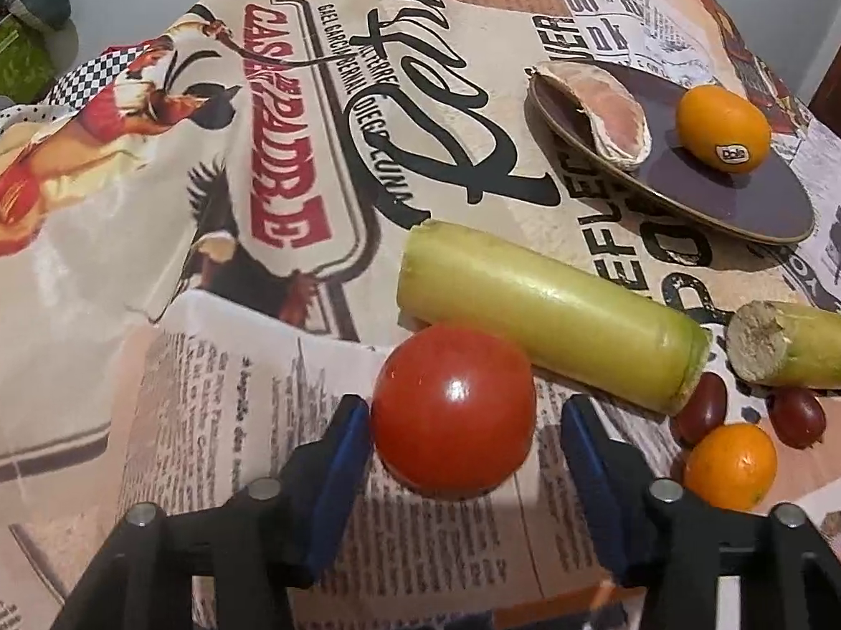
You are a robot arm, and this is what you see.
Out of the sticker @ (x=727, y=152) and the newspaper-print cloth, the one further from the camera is the sticker.
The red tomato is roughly 4.3 cm across.
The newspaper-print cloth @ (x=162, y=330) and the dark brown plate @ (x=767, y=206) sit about 30.3 cm from each other.
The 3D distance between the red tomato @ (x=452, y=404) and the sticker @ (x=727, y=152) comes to 21.3 cm.
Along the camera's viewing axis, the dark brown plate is 21.4 cm out.
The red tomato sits 10.3 cm from the camera.
